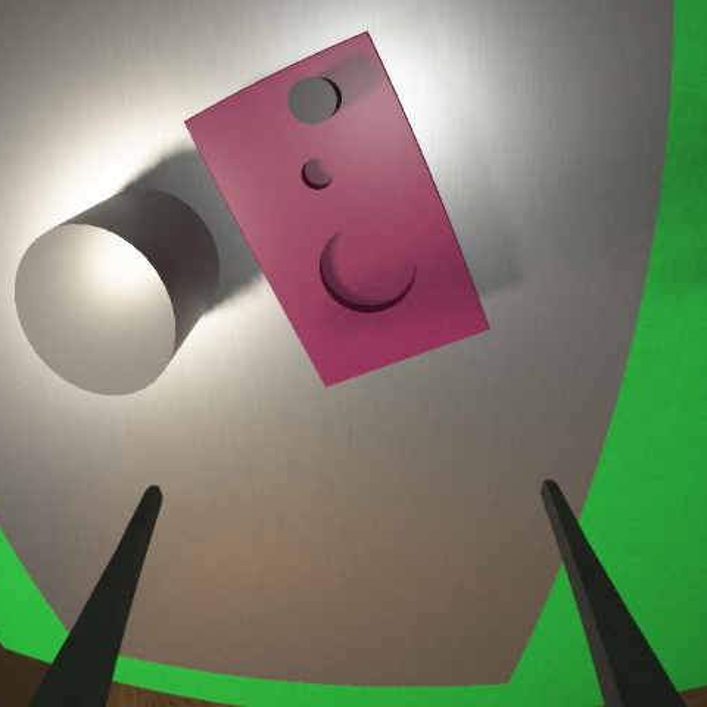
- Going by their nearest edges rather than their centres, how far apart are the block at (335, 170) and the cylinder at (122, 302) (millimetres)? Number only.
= 18
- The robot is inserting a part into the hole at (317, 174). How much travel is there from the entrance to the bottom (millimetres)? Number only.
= 7
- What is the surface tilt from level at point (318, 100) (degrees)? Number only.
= 0
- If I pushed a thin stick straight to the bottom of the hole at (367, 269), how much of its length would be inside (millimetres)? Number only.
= 5
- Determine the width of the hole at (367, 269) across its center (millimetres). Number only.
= 26
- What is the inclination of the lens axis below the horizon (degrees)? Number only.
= 61
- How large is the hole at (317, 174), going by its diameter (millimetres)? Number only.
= 8
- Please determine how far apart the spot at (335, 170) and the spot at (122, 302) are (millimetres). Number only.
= 66
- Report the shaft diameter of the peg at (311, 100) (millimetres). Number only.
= 11
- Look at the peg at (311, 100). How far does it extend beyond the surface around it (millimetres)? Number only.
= 15
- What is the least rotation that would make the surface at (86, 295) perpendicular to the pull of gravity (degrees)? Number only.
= 0
